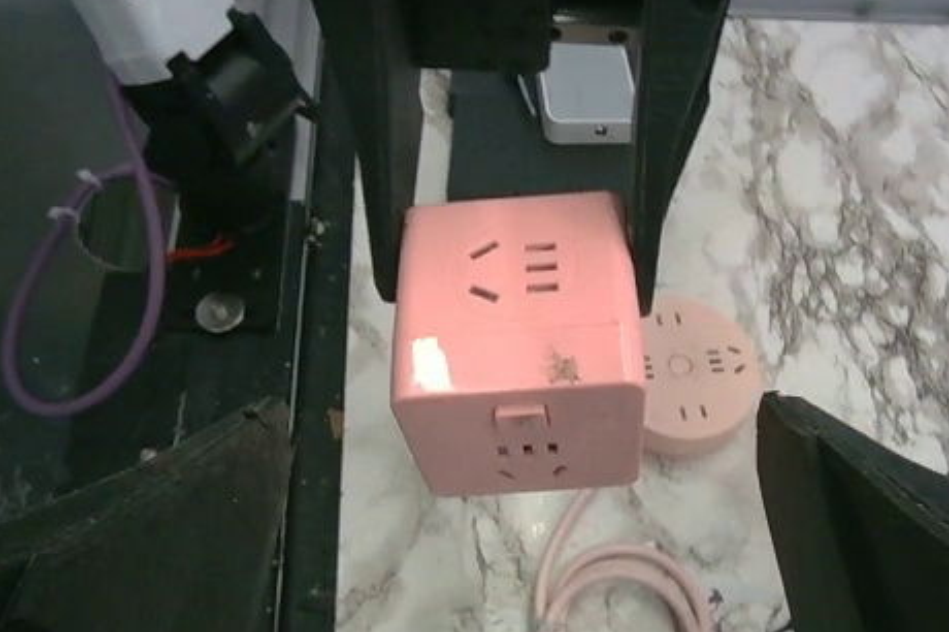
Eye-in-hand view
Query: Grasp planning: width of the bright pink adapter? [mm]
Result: 56
